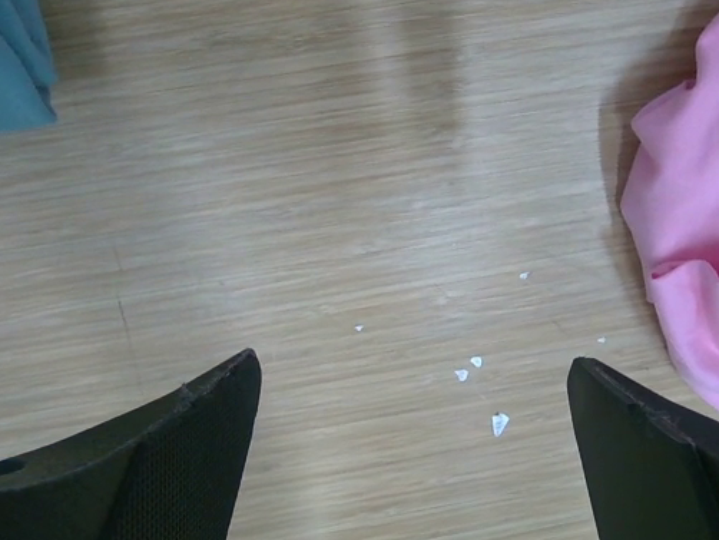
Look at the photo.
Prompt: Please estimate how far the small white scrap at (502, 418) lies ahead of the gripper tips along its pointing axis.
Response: Still 0.062 meters.

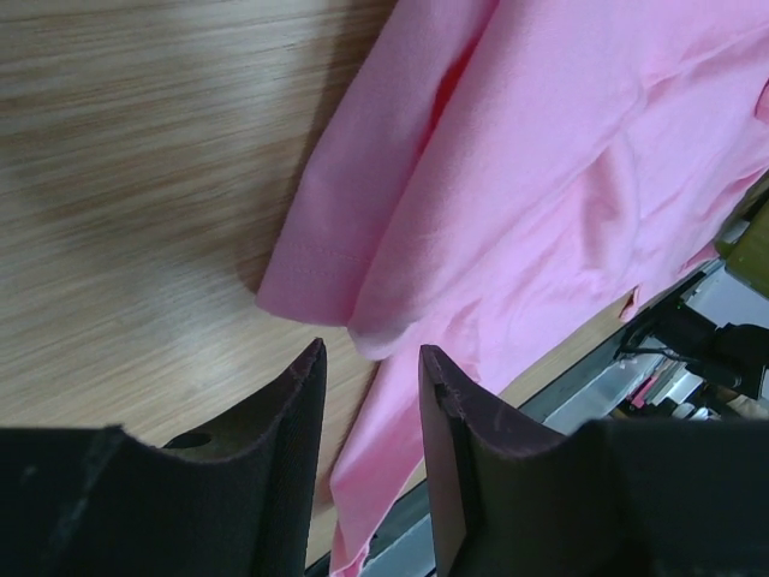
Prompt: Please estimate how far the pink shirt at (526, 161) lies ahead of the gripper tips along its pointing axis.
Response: Still 0.032 meters.

